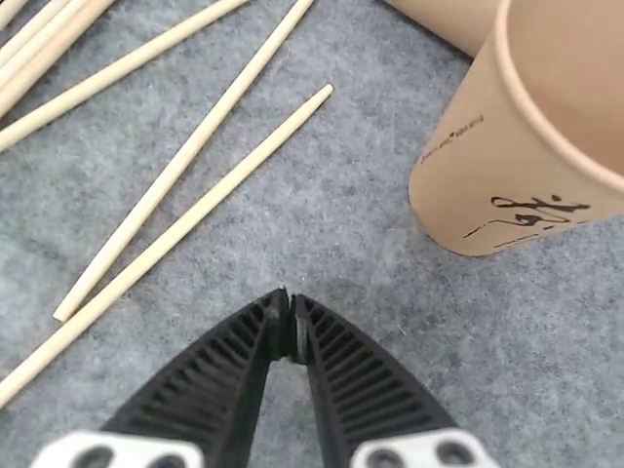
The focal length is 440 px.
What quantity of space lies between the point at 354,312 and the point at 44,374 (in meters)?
0.104

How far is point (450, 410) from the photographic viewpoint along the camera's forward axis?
0.159 meters

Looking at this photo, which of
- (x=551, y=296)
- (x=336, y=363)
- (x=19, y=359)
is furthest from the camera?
(x=551, y=296)

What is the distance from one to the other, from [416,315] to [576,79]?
9.5 centimetres

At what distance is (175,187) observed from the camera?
6.52 inches

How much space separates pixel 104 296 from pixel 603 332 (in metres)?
0.189

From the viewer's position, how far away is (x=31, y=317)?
0.144 m

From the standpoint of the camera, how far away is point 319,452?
147 millimetres

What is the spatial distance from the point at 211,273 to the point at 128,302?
0.095 ft

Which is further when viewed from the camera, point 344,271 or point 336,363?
point 344,271

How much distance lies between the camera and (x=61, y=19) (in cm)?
16.9

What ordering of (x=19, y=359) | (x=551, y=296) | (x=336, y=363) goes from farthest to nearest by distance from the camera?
(x=551, y=296) → (x=19, y=359) → (x=336, y=363)

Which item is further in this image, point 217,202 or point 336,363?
point 217,202

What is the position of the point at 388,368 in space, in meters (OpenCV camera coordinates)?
(0.017, 0.030, 0.096)

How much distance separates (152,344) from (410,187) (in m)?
0.113

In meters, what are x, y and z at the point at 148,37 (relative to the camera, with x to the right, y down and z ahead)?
(-0.065, -0.079, 0.182)

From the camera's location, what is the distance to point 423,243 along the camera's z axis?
176 millimetres

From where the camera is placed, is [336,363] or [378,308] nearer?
[336,363]

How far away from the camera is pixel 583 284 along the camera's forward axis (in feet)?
0.599

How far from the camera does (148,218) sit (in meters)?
0.160

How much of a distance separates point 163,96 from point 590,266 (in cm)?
18.8

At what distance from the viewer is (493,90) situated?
0.108 metres

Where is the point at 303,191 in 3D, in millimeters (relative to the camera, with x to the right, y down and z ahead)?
(-2, -15, 174)
